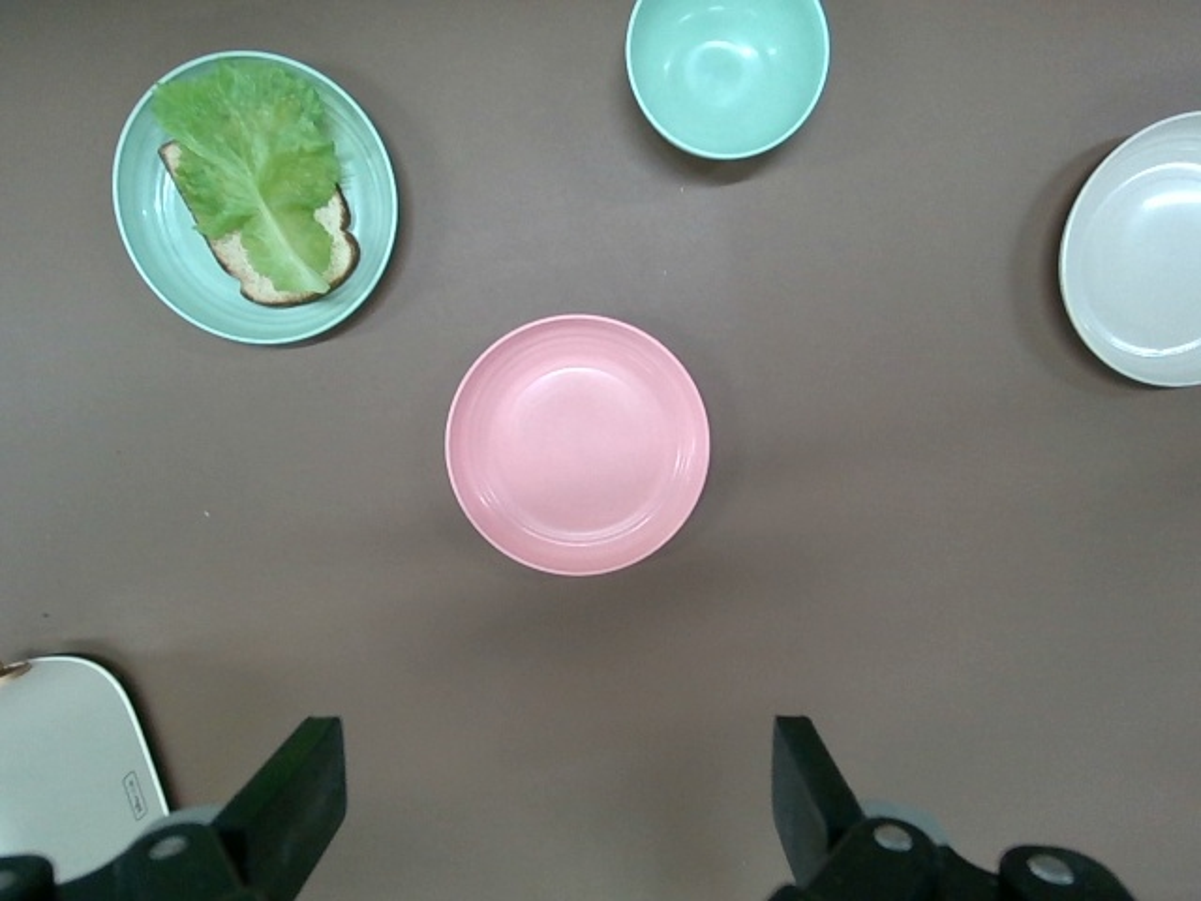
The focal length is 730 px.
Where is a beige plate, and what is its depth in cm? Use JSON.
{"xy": [1141, 248], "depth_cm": 54.3}
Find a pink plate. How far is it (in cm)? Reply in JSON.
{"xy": [578, 442], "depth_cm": 56.5}
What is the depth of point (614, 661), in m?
0.60
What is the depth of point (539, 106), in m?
0.53
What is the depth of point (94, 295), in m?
0.54
